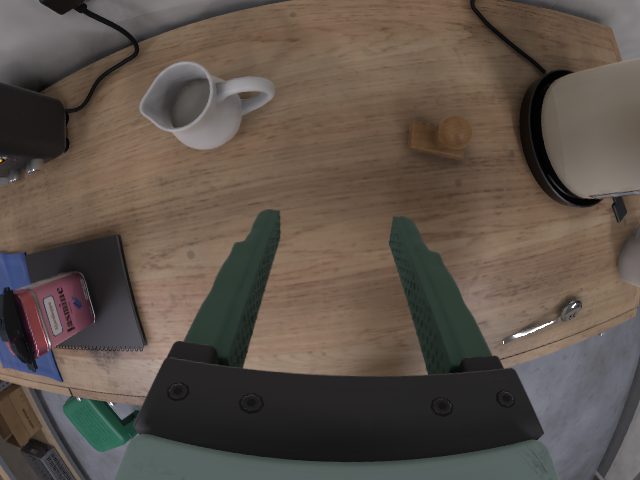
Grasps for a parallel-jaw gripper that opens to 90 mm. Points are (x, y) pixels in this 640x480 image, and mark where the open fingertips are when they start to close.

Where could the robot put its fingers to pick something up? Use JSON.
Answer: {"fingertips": [[435, 110], [459, 159]]}

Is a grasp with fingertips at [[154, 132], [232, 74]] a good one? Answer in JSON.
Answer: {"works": true}

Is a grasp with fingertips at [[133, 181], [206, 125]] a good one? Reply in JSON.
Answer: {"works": false, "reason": "finger_hits_object"}

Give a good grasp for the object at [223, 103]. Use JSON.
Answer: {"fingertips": [[166, 140], [226, 74]]}

